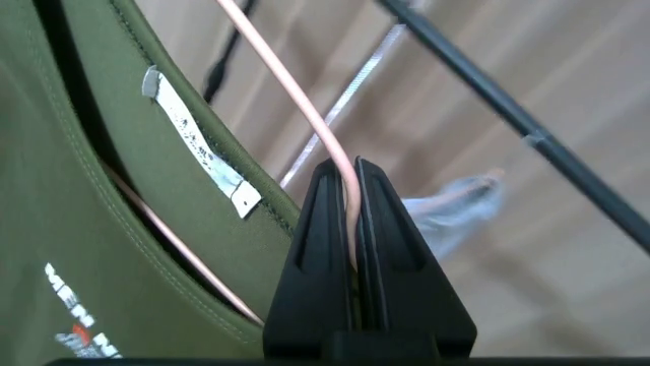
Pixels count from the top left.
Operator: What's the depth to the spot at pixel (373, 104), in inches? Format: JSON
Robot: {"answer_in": 26.3}
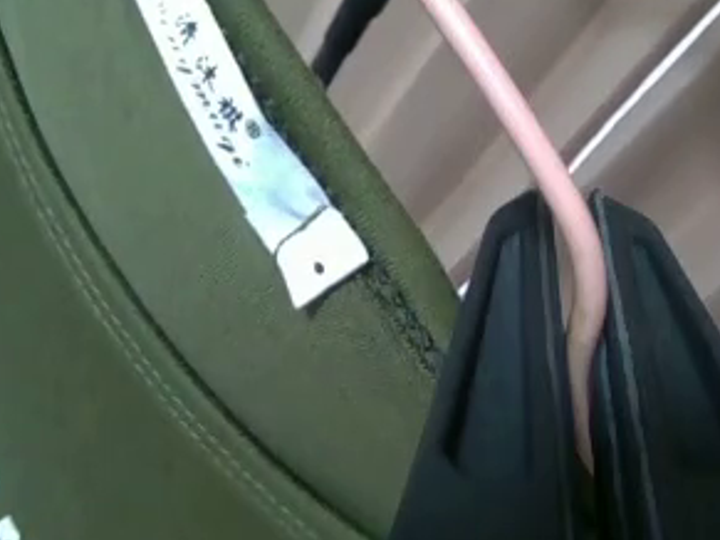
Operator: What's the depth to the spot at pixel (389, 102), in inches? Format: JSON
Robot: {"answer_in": 36.3}
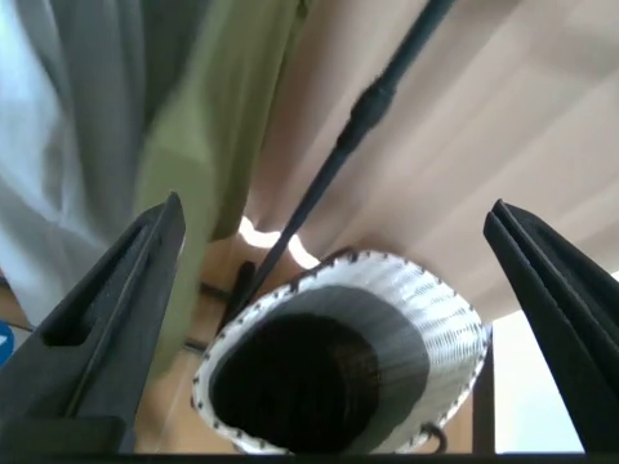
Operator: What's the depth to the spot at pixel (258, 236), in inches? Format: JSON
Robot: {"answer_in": 46.3}
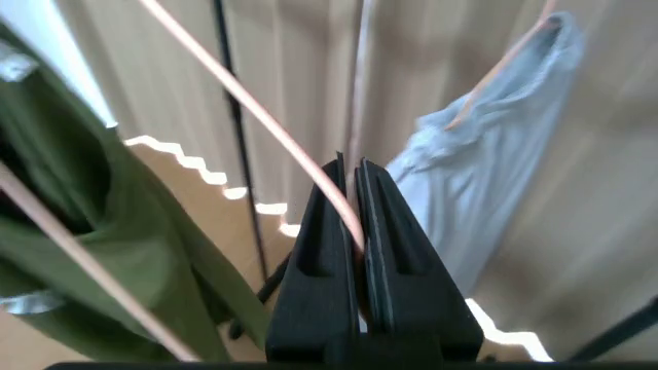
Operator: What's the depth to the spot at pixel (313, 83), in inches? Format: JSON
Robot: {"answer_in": 30.1}
